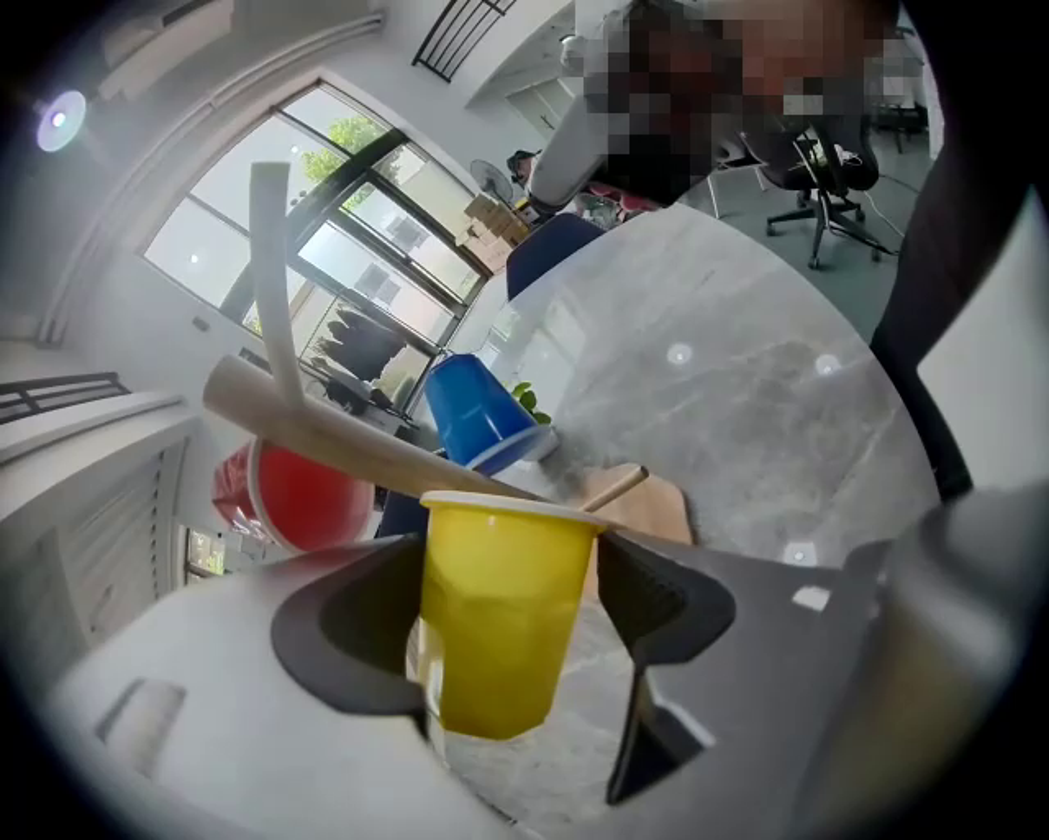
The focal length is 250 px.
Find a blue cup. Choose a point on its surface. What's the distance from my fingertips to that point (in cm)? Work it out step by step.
Where the fingertips would meet: at (533, 527), depth ≈ 11.0 cm
Blue cup: at (485, 433), depth ≈ 13.3 cm
Ahead = object depth - fingertip depth = 13.3 - 11.0 = 2.3 cm
Right of the fingertips ≈ -2.4 cm
Down from the fingertips ≈ -4.3 cm
Straight-line distance = √(ahead² + right² + down²) = √(2.3² + (-2.4)² + (-4.3)²) = 5.4 cm
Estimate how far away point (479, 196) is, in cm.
256.6
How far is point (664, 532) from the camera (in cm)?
21.7
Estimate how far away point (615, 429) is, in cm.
32.5
